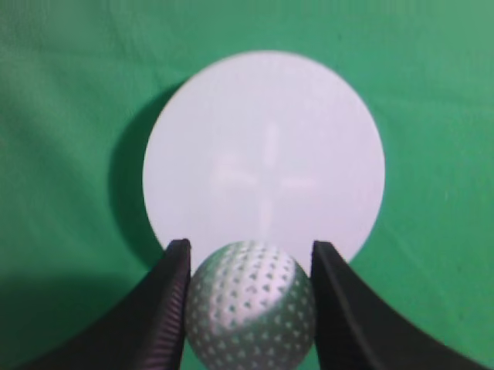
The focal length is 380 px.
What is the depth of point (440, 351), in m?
0.066
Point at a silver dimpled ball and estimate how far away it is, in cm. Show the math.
Pixel: (252, 304)
Edges: (186, 305), (313, 305)
Span in pixels = 313 - 186 = 127 px
True span: about 3.4 cm
Depth = focal length * true span / span in pixels = 380 * 3.4 / 127 = 10.2 cm
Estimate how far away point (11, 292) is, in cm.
20.6
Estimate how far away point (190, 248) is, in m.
0.113
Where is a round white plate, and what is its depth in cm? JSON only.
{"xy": [265, 153], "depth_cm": 19.3}
